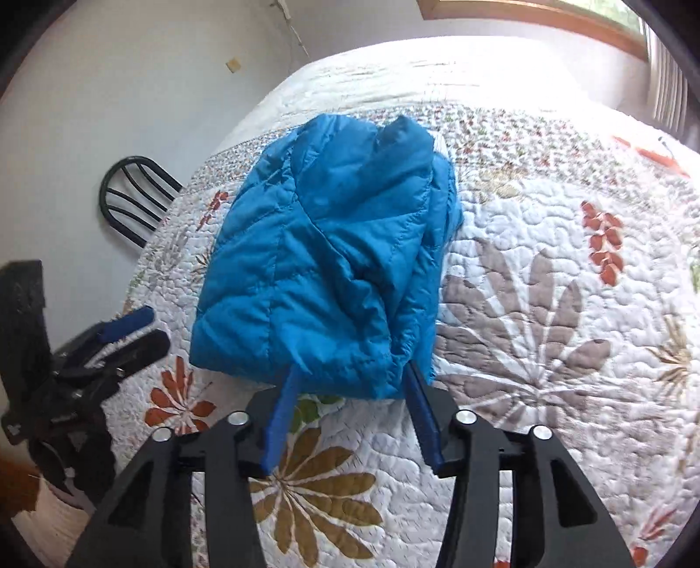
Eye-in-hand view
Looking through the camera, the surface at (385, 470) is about 6.8 in away.
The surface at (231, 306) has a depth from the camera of 7.2 in.
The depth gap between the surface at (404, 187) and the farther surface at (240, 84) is 37.0 in.
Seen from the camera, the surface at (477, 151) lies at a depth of 10.8 in.
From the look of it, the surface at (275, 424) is 3.1 in from the camera.
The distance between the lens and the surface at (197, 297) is 13.9 in.
